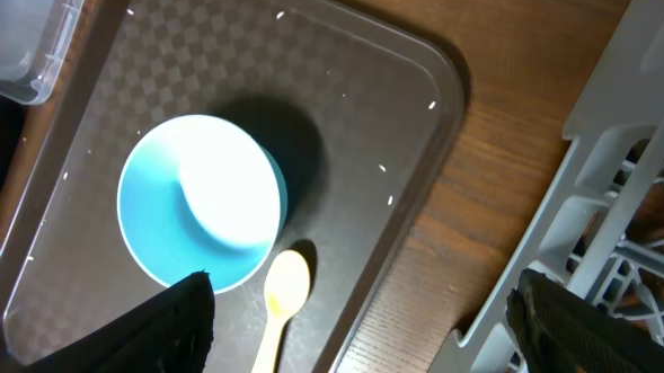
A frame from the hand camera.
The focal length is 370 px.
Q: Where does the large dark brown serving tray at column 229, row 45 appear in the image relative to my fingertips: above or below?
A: Above
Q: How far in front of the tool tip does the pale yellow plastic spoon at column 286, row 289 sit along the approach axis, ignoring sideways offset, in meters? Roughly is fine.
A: 0.14 meters
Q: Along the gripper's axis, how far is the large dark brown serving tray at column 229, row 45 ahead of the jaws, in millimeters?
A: 230 millimeters
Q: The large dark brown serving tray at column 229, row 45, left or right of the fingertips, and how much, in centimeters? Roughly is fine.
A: Left: 10 centimeters
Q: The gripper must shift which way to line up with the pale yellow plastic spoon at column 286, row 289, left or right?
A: Left
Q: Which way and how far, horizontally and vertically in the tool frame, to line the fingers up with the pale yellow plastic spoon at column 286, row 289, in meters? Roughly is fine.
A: Left: 0.05 meters; down: 0.12 meters
